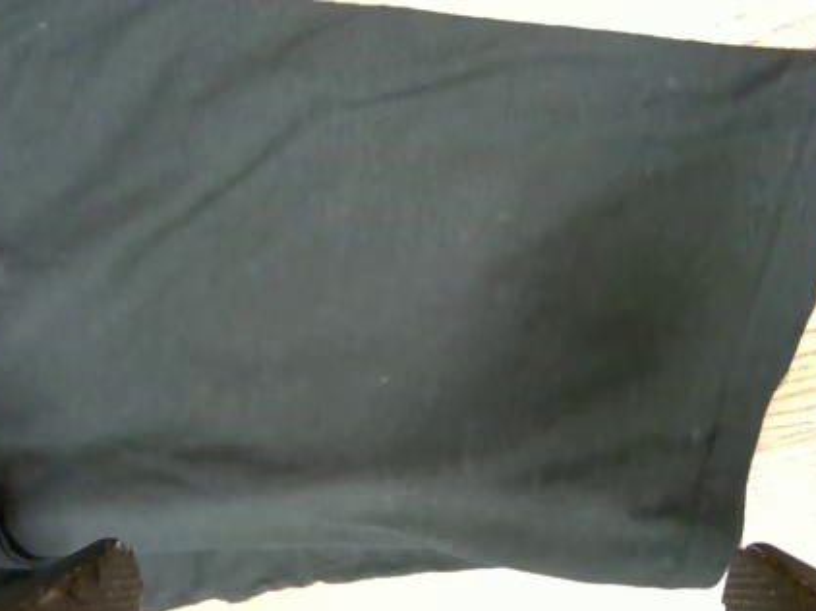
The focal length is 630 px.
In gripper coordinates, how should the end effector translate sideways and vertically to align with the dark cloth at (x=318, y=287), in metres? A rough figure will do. It's 0.06 m left and 0.03 m down in the gripper's frame.
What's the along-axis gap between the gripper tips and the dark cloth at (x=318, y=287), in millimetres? 213 mm ahead.
